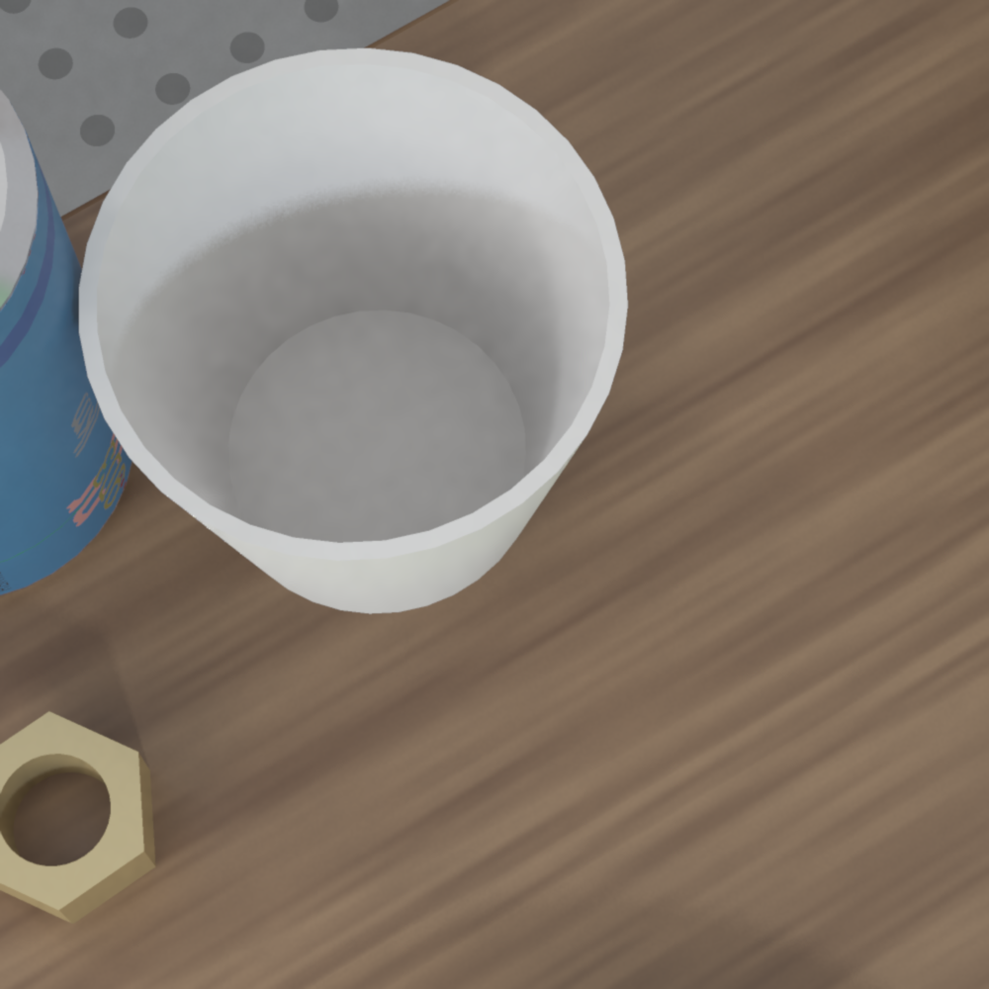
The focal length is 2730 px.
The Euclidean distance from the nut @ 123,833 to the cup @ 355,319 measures 11.3 cm.
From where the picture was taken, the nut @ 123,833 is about 49.9 cm away.
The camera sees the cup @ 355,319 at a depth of 54.2 cm.
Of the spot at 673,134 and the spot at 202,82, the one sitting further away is the spot at 202,82.
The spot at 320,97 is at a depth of 47.7 cm.
